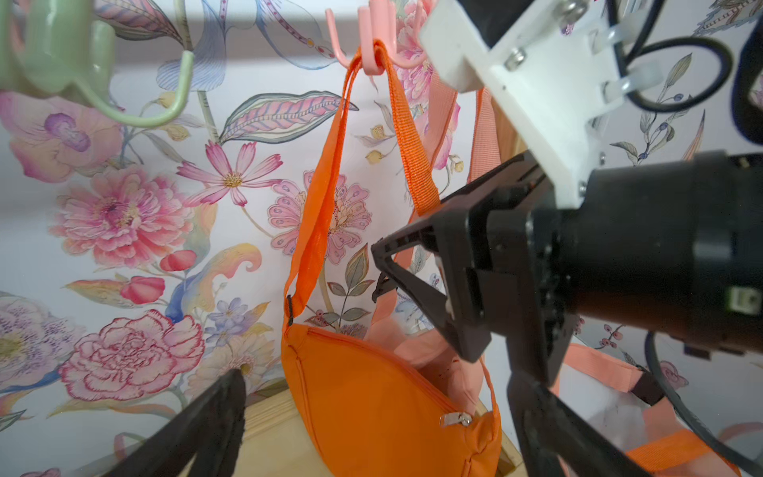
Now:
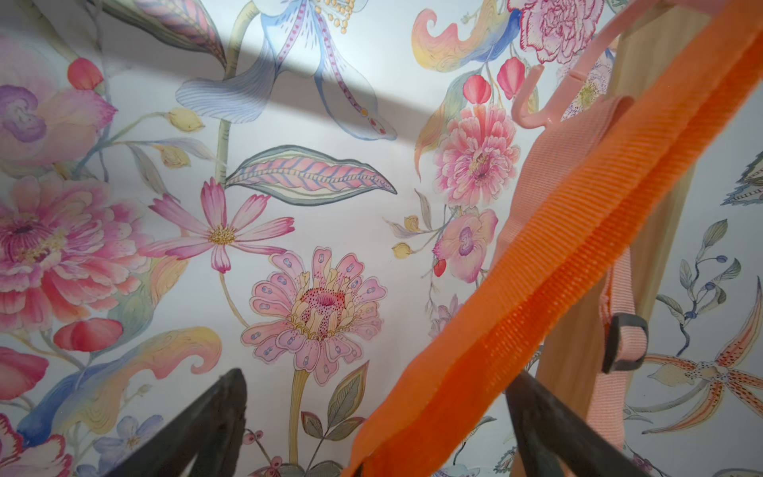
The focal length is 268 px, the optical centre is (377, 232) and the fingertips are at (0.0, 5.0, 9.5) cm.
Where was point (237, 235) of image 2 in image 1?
[242, 177]
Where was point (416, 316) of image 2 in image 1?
[398, 205]
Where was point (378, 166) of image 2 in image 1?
[335, 90]
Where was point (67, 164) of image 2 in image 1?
[114, 158]
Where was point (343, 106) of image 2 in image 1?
[290, 43]
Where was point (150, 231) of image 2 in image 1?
[184, 190]
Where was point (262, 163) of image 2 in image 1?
[241, 117]
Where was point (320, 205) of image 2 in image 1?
[297, 138]
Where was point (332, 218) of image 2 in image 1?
[309, 146]
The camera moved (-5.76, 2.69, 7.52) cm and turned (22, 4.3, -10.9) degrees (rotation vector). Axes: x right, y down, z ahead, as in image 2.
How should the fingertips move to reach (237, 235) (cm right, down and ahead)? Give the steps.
Same point in image 1: (242, 177)
Lens distortion: small, but non-square pixels can throw off triangulation
Depth ≈ 23.9 cm
Right of the camera = (x - centre x) × depth / focal length = (237 - 377) × 23.9 / 268 = -12.5 cm
Down from the camera = (y - centre y) × depth / focal length = (235 - 232) × 23.9 / 268 = 0.3 cm
Offset = (right, down, depth) - fingertips = (-12.5, 0.3, 23.9) - (0.0, 5.0, 9.5) = (-12.5, -4.7, 14.4) cm
If I closed now, would that point be between the fingertips? no
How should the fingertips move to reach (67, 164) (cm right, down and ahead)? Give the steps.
Same point in image 1: (114, 158)
Lens distortion: small
Without the rotation = (114, 158) rotated by (-22, -4.3, 10.9) degrees = (101, 210)
Disparity in y = 210 - 164 = 46 px
Pixels from centre = 210 - 232 = -22 px
Depth = (focal length × move down - pixels from centre × move ahead) / disparity = (268 × 2.69 - (-22) × 7.52) / 46 = (720.92 - (-165.44)) / 46 = 886.36 / 46 = 19.3 cm
Right of the camera ≈ -22.4 cm
Down from the camera ≈ -4.6 cm
Offset = (right, down, depth) - fingertips = (-22.4, -4.6, 19.3) - (0.0, 5.0, 9.5) = (-22.4, -9.6, 9.8) cm
If I closed now, would that point be between the fingertips? no
